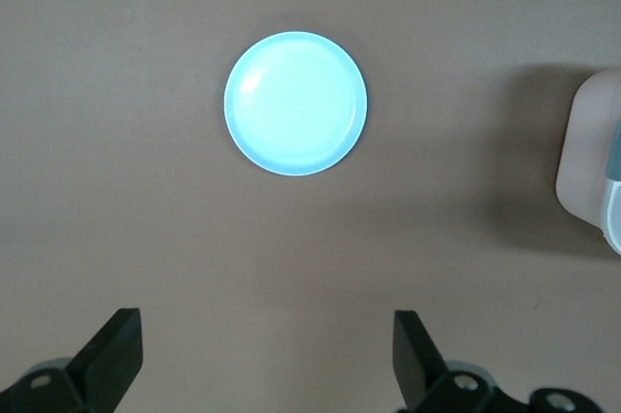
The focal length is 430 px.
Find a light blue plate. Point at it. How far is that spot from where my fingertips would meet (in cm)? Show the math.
Where the fingertips would meet: at (267, 334), depth ~ 16.4 cm
Light blue plate: at (296, 93), depth ~ 56.8 cm
Ahead = object depth - fingertip depth = 56.8 - 16.4 = 40.4 cm
Right of the fingertips ~ 1.4 cm
Down from the fingertips ~ -16.7 cm
Total distance = sqrt(ahead**2 + right**2 + down**2) = sqrt(40.4**2 + 1.4**2 + (-16.7)**2) = 43.7 cm
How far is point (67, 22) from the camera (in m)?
0.561
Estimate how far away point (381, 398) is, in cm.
64.1
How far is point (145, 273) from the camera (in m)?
0.615
